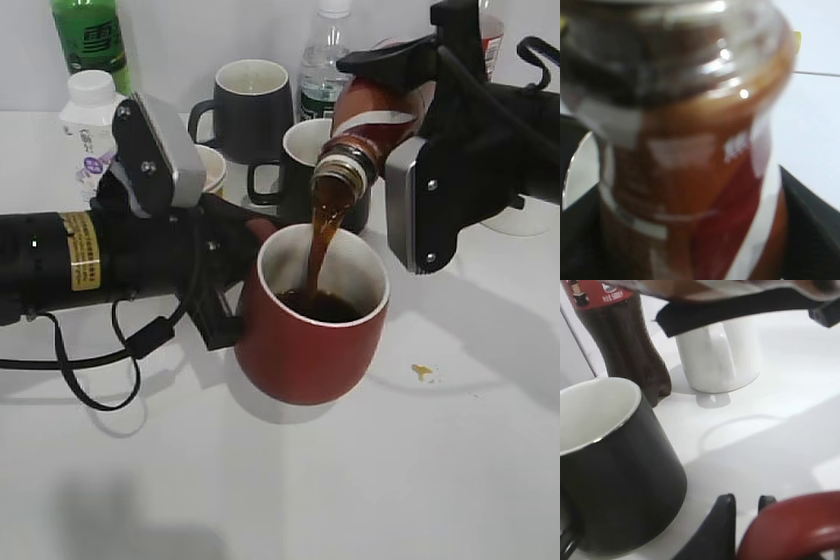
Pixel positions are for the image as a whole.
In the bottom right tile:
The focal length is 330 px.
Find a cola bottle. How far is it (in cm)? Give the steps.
Position in the image: (621, 341)
Endpoints: (598, 347), (645, 324)
Span in the image = sqrt((645 - 598)**2 + (347 - 324)**2) = 52 px
True span ~ 5.0 cm
Distance = focal length * true span / span in the image = 330 * 5.0 / 52 = 31.7 cm
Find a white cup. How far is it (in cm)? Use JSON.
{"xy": [719, 355], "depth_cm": 31.5}
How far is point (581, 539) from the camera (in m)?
0.203
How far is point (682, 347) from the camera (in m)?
0.339
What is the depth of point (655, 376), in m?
0.351
